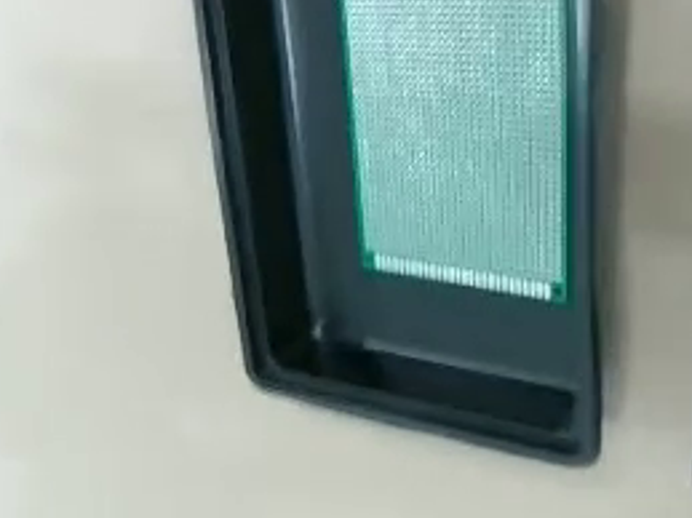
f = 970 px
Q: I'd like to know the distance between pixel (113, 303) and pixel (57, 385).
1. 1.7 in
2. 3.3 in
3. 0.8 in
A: 2.
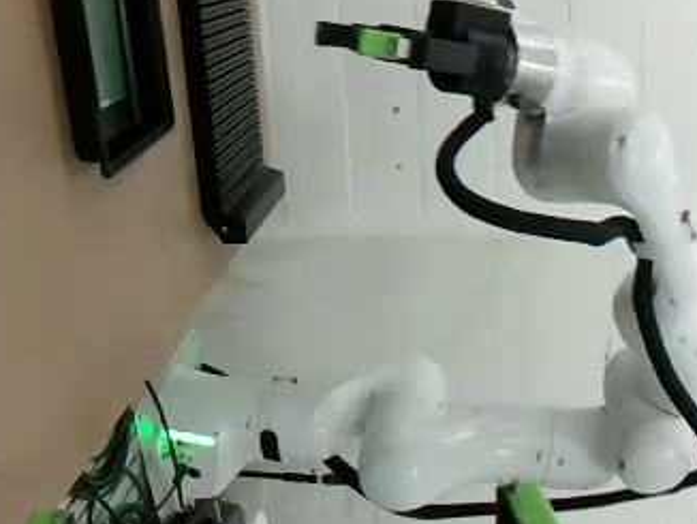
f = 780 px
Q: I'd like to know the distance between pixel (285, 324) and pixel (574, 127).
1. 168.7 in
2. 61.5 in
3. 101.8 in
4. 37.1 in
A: 2.
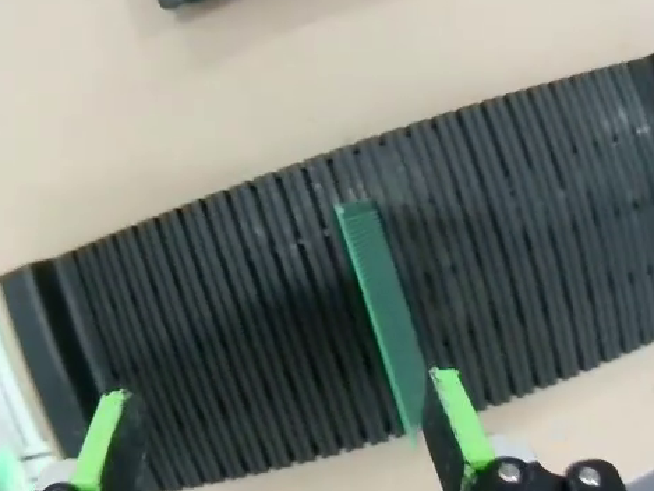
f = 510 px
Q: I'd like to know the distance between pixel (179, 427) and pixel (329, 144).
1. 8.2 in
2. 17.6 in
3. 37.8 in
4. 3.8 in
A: 1.
